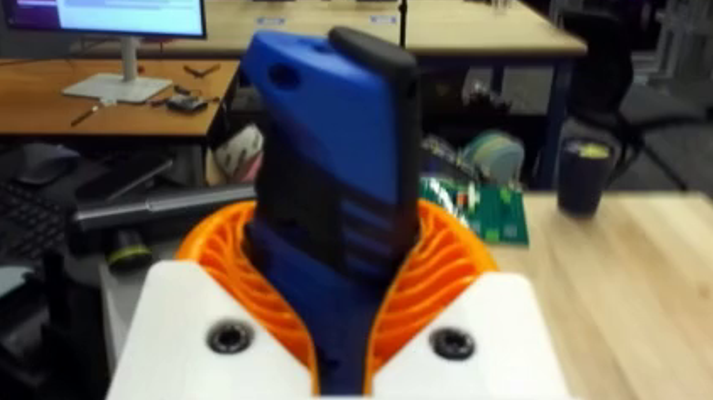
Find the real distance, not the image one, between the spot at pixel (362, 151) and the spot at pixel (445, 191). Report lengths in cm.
77.9 cm
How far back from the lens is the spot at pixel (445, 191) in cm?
88.4 cm
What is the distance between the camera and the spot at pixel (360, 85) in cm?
11.1 cm
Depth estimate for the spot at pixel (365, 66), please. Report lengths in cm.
11.3 cm
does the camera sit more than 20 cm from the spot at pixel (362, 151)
No
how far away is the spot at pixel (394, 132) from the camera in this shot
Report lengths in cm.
11.2 cm
